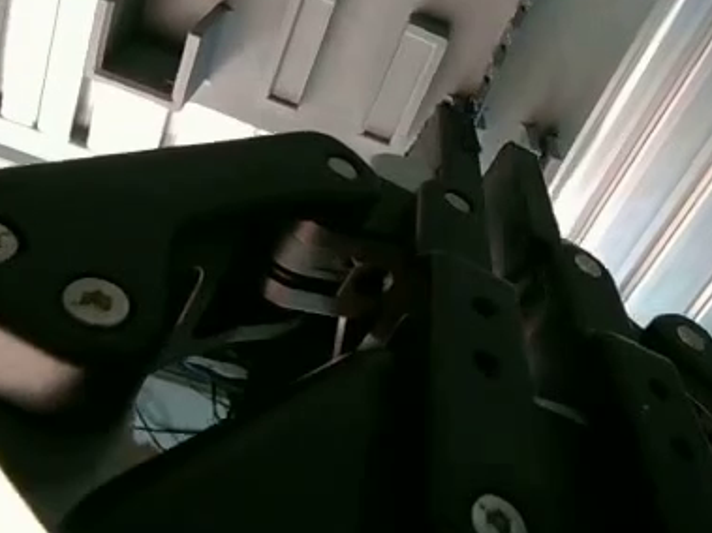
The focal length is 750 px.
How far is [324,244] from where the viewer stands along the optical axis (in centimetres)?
11.1

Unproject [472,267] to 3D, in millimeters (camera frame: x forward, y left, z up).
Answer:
(103, -16, 0)

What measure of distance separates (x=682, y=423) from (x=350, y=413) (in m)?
0.042

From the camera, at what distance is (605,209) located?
351mm

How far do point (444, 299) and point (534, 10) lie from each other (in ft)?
0.777

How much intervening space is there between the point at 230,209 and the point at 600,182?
0.279 metres

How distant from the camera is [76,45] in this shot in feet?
1.085

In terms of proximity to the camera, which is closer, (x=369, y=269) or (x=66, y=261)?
(x=66, y=261)

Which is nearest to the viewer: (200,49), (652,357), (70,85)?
(652,357)

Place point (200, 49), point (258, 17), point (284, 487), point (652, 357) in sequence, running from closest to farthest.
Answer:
1. point (284, 487)
2. point (652, 357)
3. point (200, 49)
4. point (258, 17)

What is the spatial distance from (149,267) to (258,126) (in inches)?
10.41

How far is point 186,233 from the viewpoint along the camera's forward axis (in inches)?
3.70

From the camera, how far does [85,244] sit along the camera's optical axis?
0.083m

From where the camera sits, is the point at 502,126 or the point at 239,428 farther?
the point at 502,126

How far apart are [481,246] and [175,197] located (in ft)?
0.156

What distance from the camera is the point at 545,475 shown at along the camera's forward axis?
0.076 m

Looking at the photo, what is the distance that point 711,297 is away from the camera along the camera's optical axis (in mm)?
374

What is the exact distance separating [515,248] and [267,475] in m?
0.079

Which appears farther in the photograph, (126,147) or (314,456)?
(126,147)

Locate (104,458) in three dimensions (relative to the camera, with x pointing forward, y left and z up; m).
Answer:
(0.076, 0.024, -0.019)

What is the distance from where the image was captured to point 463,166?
14.1 cm

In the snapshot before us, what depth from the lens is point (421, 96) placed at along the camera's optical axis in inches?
12.21

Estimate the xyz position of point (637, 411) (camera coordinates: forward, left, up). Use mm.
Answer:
(89, -34, -18)
